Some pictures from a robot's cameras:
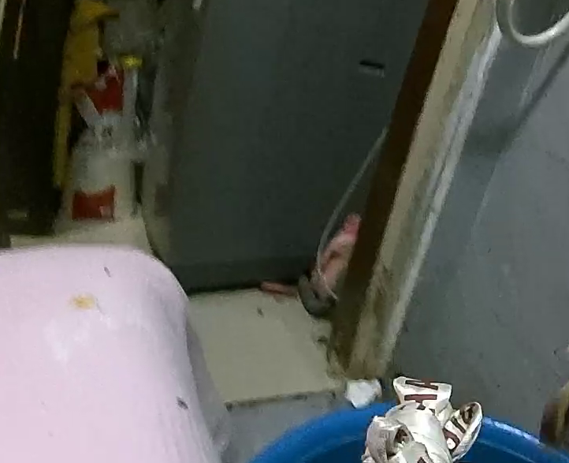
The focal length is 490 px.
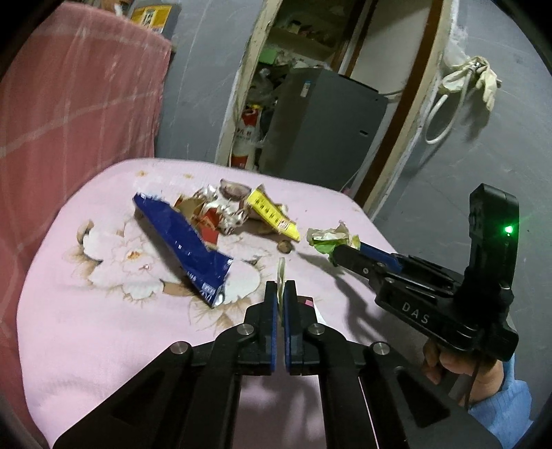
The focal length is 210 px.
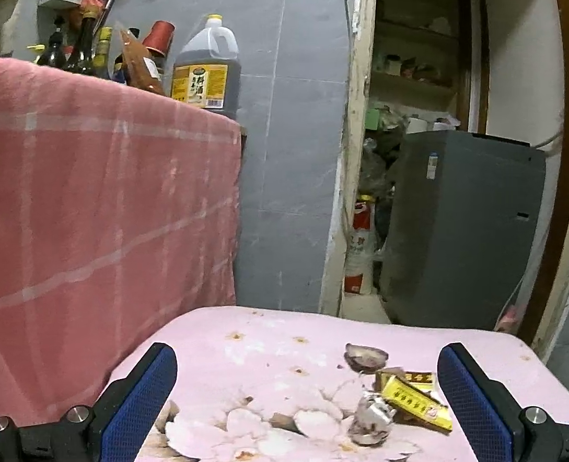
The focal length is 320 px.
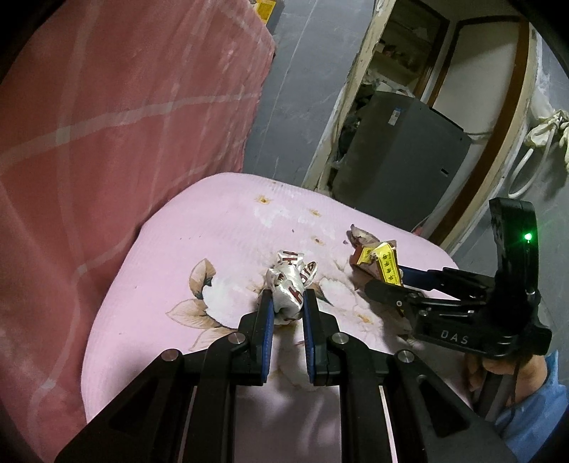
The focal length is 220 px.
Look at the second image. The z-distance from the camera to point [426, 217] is 30.2 in.
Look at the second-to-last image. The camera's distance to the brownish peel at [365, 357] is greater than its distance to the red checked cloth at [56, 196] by 4.5 in.
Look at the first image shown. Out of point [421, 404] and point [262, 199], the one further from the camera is point [262, 199].
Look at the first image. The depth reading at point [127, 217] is 60.8 in.
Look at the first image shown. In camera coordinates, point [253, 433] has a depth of 32.1 in.
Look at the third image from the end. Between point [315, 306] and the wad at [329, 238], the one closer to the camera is point [315, 306].
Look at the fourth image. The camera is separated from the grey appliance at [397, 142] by 34.2 in.
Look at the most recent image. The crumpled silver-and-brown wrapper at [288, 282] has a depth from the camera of 4.8 in.
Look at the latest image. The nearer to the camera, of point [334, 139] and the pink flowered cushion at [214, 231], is the pink flowered cushion at [214, 231].
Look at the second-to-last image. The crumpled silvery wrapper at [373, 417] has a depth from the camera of 7.2 in.
